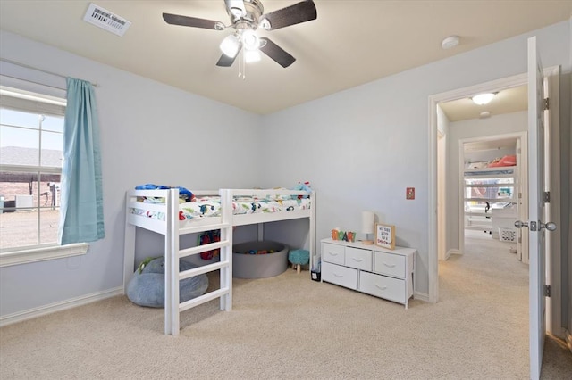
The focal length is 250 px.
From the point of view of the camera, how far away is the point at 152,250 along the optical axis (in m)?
2.85

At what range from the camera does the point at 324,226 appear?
3324 mm

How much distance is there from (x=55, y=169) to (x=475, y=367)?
11.9 feet

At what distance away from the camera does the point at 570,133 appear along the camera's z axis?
1.85 metres

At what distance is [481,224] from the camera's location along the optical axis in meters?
6.52

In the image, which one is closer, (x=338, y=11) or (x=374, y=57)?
(x=338, y=11)

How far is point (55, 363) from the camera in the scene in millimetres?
1569

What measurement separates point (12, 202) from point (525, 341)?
4.14 meters

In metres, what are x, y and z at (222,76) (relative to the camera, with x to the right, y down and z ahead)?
(-0.68, -1.23, 2.72)

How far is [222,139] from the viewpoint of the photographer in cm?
357

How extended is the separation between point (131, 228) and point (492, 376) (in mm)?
3128

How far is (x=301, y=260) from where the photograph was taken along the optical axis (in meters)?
3.31

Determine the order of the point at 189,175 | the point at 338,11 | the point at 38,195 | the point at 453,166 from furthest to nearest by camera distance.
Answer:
the point at 453,166 → the point at 189,175 → the point at 38,195 → the point at 338,11

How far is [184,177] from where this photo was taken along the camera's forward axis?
3.14 metres

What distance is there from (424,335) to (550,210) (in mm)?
1271

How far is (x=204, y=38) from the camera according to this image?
2059 millimetres

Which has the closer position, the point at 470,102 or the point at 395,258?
the point at 395,258

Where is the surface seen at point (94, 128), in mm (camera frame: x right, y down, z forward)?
(-1818, -589, 2389)

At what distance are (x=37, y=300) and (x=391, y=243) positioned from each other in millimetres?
3216

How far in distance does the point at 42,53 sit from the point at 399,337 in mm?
3723

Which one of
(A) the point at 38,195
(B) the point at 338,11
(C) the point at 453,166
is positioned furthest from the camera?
(C) the point at 453,166

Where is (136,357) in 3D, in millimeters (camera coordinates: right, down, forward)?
(-967, 1082, 1627)

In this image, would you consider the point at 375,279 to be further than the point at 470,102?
No
